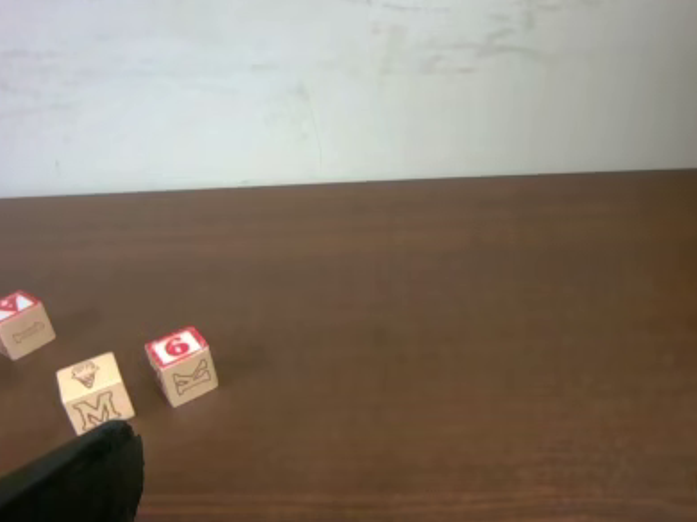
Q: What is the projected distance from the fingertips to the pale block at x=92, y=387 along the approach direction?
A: Approximately 182 millimetres.
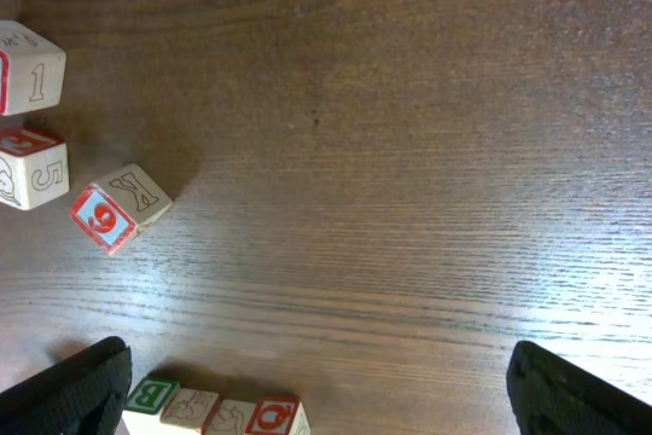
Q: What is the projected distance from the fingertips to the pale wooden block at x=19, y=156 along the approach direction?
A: Approximately 110 millimetres.
